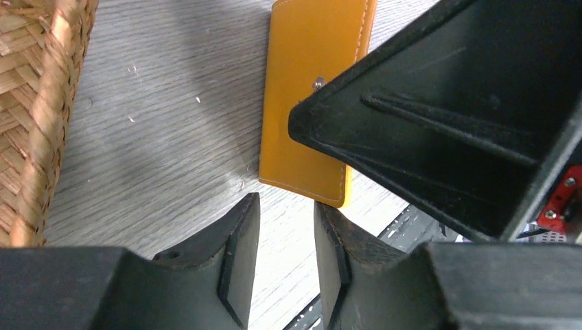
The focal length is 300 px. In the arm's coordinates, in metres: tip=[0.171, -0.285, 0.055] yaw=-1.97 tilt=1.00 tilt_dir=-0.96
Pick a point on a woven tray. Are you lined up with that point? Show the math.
Woven tray: pixel (37, 137)
Going straight down, the gripper lands at: (241, 191)
Offset right in the picture ≈ -0.093 m
Offset up in the picture ≈ 0.031 m
Picture right, in the arm's axes = (cos(yaw), sin(yaw)) = (cos(-1.97), sin(-1.97)) = (-0.389, -0.921)
Picture up, in the arm's axes = (-sin(yaw), cos(yaw)) = (0.921, -0.389)
Move = offset right × picture right + offset up × picture up = -0.093 × (-0.389, -0.921) + 0.031 × (0.921, -0.389) = (0.065, 0.074) m
Target = tip + move = (0.171, -0.285) + (0.065, 0.074) = (0.236, -0.211) m
Distance to move = √(0.065² + 0.074²) = 0.098 m
Lined up (within 0.02 m)? 0.098 ≥ 0.02, so no
